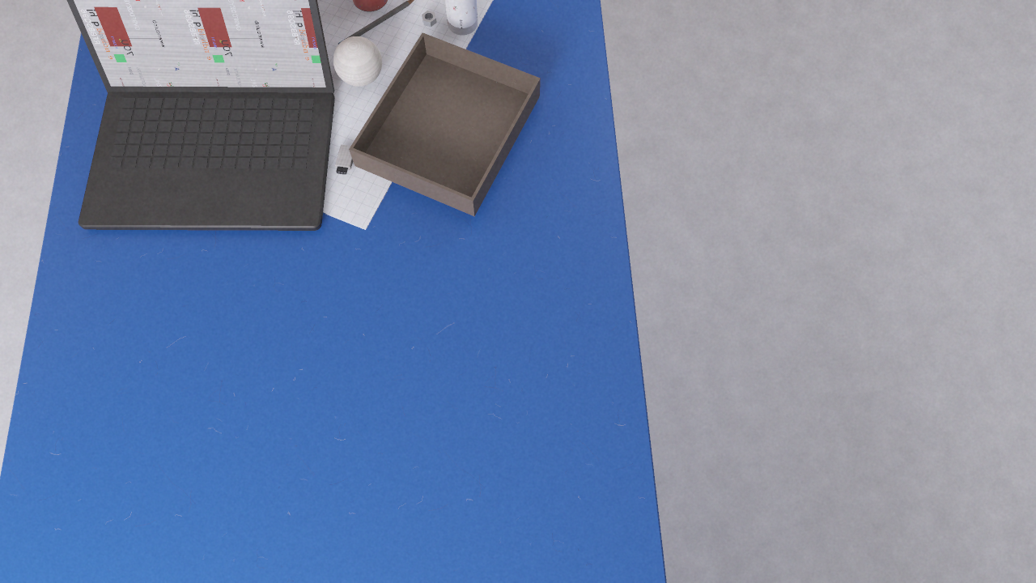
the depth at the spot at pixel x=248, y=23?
Roughly 104.8 cm from the viewpoint.

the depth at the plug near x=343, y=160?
Roughly 109.2 cm from the viewpoint.

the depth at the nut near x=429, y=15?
Roughly 118.7 cm from the viewpoint.

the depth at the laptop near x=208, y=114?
Roughly 111.2 cm from the viewpoint.

